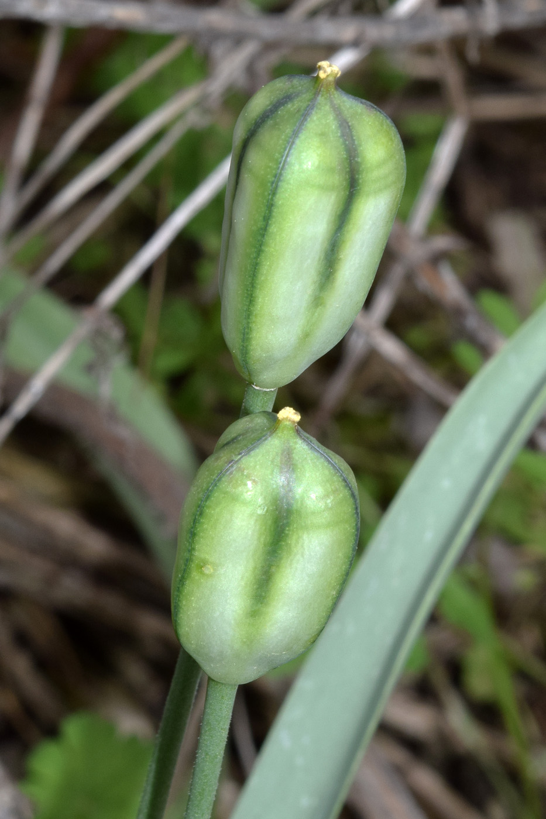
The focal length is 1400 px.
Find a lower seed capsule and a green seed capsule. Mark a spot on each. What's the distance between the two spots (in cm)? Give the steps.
Lower seed capsule: at (263, 548), depth ≈ 11.5 cm
Green seed capsule: at (304, 222), depth ≈ 11.5 cm
Gap in the image plane ≈ 2.7 cm
Depth gap = 11.5 - 11.5 = 0.0 cm
Straight-line distance = √(gap in the image plane² + depth gap²) = √(2.7² + 0.0²) = 2.7 cm
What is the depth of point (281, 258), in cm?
11.7
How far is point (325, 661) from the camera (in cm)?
15.0
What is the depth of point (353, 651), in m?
0.150
